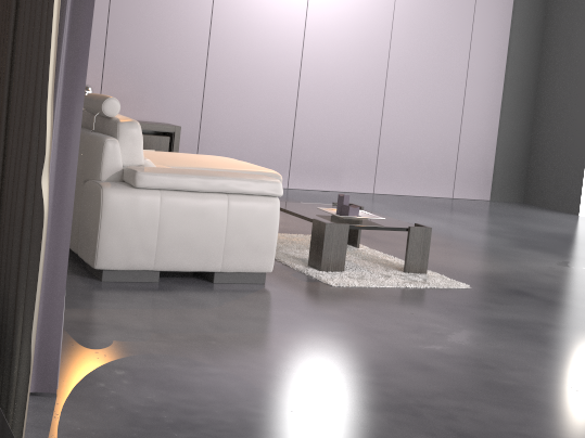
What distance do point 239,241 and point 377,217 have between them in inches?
49.5

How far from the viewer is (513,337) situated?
4.38m

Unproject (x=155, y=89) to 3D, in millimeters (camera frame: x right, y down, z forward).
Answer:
(-1267, -1200, 8798)

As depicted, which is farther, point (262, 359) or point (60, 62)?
point (262, 359)

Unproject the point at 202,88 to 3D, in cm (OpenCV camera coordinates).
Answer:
(-85, -124, 900)

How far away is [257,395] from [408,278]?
2.45 meters

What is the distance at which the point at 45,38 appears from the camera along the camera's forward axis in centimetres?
238

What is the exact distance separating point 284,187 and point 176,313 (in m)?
5.58

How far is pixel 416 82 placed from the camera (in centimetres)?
1007

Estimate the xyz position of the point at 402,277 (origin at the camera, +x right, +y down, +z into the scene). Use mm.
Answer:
(604, 317, 5434)

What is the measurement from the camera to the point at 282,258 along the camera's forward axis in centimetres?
557

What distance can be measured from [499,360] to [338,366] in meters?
0.76

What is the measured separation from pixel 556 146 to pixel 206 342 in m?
7.65

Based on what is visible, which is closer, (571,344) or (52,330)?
(52,330)

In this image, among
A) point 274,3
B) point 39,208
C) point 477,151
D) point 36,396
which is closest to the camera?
point 39,208

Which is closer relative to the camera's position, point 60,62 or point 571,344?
point 60,62

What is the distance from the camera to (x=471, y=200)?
10619mm

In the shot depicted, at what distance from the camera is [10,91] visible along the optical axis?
2863 mm

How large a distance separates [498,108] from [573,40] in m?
1.06

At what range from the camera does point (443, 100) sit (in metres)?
10.3

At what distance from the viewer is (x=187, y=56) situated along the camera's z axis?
8880 millimetres

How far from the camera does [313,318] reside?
4.28 metres

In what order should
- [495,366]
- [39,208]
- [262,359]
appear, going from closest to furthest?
[39,208]
[262,359]
[495,366]
